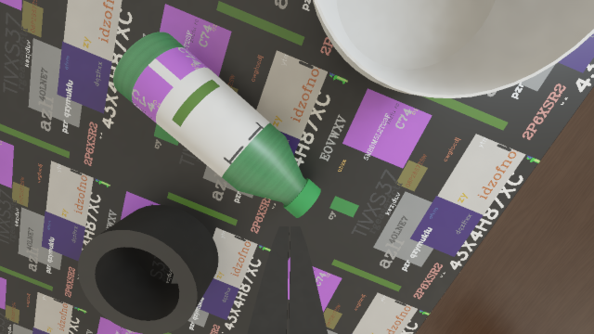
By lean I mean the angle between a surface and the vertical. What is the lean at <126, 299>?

0 degrees

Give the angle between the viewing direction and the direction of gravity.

18 degrees

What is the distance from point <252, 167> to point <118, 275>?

19.2 cm

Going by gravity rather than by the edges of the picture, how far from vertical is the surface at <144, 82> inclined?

90 degrees

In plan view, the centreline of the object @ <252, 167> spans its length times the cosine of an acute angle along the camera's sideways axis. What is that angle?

41 degrees

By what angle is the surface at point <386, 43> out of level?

0 degrees

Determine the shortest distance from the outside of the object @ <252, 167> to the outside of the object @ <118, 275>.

7.0 cm

